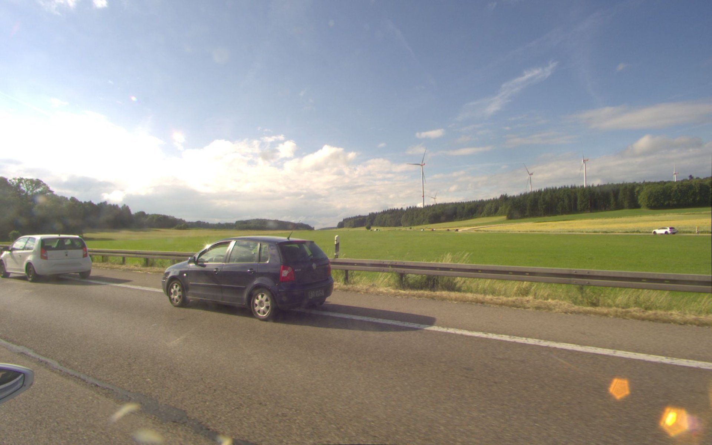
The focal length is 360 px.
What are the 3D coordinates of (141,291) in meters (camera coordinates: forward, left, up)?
(9.51, 5.61, -1.57)

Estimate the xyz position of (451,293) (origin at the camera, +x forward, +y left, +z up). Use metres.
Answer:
(8.57, -2.22, -1.45)

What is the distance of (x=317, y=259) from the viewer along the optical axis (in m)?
6.65

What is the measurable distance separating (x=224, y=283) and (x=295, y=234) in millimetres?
1564

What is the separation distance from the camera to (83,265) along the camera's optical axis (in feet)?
40.2

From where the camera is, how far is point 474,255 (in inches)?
1814

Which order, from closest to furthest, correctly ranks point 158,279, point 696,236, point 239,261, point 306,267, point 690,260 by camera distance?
point 306,267
point 239,261
point 158,279
point 690,260
point 696,236

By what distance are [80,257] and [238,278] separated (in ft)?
29.7

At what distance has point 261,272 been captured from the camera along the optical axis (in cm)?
633

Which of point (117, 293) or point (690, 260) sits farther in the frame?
point (690, 260)

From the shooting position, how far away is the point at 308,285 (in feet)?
20.8

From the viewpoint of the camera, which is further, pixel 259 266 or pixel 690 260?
pixel 690 260

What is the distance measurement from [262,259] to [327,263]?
1.23 m

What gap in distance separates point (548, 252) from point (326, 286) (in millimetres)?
48442

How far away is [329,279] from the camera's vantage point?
7.00 m

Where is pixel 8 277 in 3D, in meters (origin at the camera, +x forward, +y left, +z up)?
(12.62, 12.07, -1.59)

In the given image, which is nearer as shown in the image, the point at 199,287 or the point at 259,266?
the point at 259,266

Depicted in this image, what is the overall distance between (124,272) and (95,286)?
417 cm

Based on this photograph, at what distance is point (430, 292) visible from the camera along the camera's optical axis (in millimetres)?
9150

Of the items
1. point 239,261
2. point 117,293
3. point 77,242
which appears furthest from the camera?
point 77,242

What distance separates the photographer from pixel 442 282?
31.3 feet

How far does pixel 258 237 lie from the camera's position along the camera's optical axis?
6890 mm

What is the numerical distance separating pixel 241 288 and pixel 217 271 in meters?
0.70
